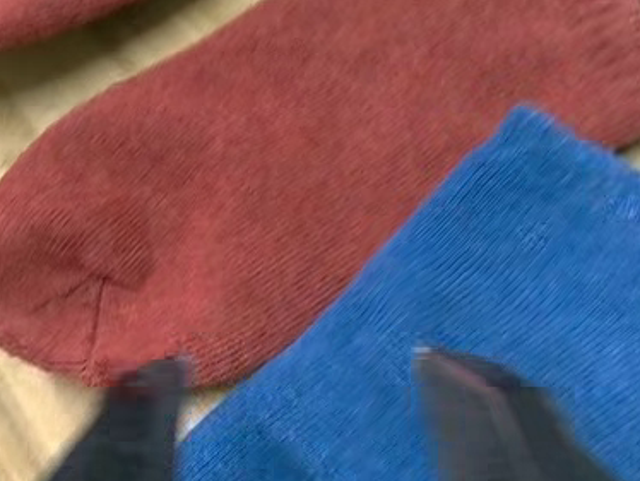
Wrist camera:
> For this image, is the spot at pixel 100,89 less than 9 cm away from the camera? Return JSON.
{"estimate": false}
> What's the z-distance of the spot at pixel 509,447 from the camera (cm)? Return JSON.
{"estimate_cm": 7.4}
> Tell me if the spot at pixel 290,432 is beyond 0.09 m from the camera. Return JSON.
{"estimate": true}
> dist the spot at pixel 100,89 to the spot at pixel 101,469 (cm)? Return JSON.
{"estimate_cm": 13.6}
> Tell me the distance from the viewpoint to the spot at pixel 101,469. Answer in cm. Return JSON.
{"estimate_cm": 6.9}
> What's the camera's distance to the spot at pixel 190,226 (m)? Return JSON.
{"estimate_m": 0.155}
